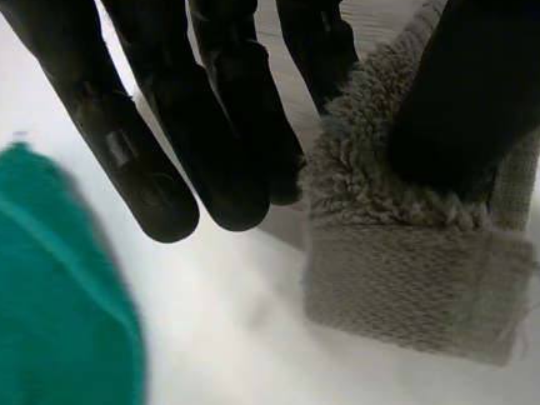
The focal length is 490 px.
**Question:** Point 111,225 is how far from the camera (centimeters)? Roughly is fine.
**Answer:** 32 cm

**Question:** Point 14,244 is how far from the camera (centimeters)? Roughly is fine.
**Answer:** 30 cm

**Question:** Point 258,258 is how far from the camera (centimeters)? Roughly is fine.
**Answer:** 25 cm

